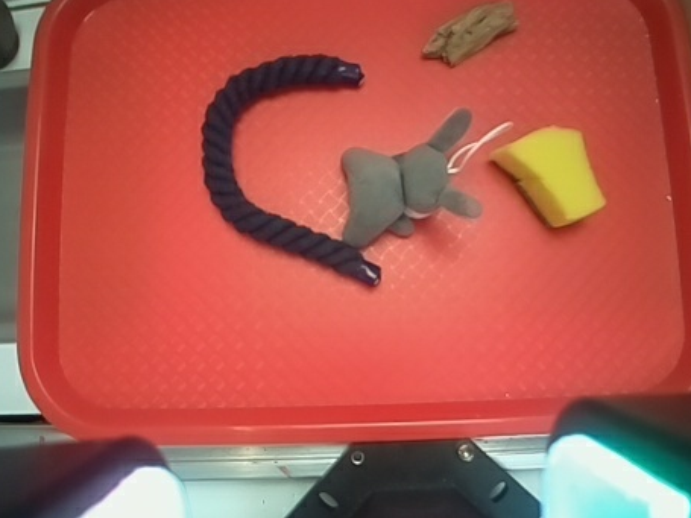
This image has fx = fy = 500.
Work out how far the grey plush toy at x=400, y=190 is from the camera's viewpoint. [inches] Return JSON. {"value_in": 10.7}
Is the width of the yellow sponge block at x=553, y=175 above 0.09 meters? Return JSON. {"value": false}
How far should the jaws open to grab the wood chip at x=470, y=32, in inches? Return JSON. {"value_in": 1.0}
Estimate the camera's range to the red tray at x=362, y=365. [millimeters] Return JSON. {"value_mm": 293}
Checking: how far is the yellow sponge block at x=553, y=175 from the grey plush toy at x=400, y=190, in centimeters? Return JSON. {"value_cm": 8.6}
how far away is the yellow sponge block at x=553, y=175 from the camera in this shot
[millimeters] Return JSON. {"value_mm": 276}
